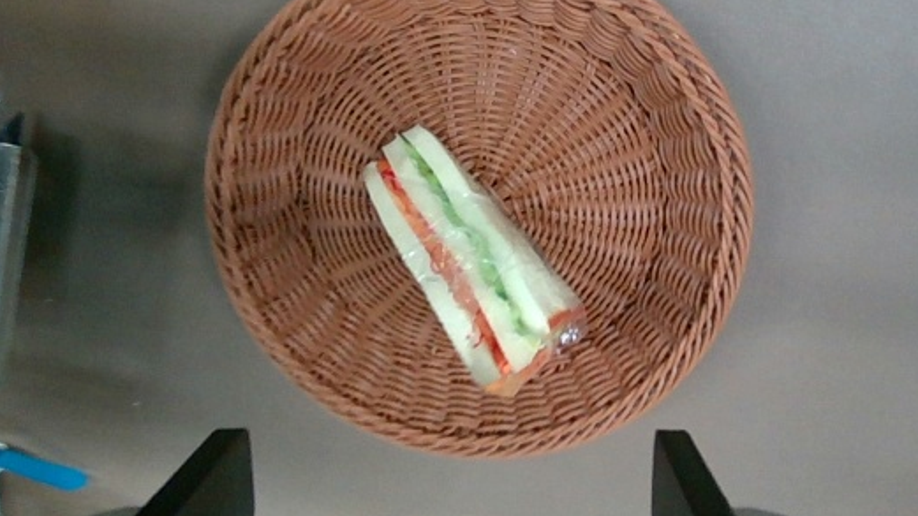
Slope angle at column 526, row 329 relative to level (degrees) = 44
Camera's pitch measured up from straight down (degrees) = 23
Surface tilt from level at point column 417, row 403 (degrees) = 60
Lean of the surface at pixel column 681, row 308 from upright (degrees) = 24
